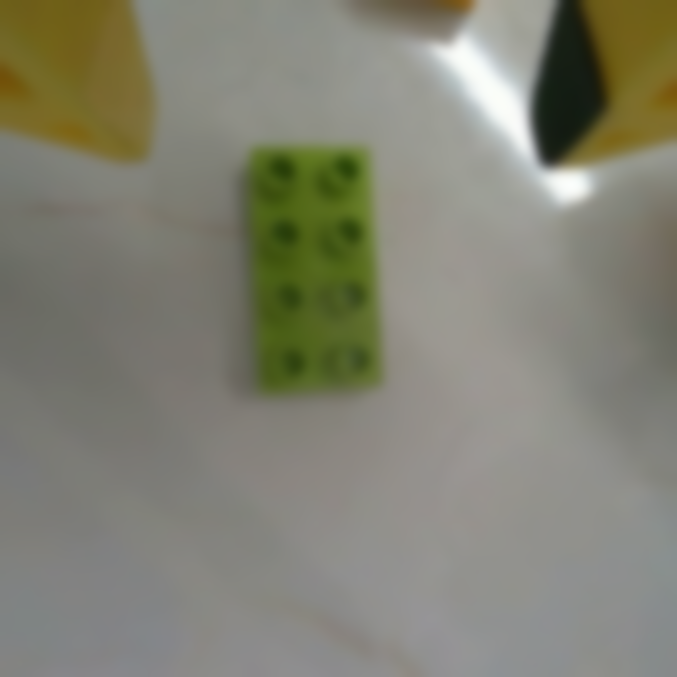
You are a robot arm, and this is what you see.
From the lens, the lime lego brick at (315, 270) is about 14.2 cm away.
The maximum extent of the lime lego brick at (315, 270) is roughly 6.3 cm.
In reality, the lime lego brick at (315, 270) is 3.2 cm wide.
